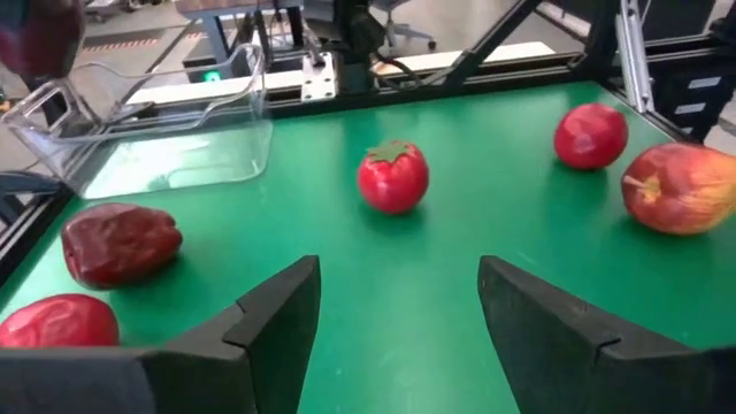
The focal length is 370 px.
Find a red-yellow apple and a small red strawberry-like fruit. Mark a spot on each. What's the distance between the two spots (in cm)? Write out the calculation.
Red-yellow apple: at (681, 188), depth ~ 28.0 cm
Small red strawberry-like fruit: at (392, 176), depth ~ 33.2 cm
Offset across the image ~ 21.7 cm
Depth offset = 33.2 - 28.0 = 5.2 cm
Total distance = sqrt(offset across the image**2 + depth offset**2) = sqrt(21.7**2 + 5.2**2) = 22.3 cm
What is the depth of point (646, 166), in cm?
30.4
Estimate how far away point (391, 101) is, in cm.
54.1
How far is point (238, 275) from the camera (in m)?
0.331
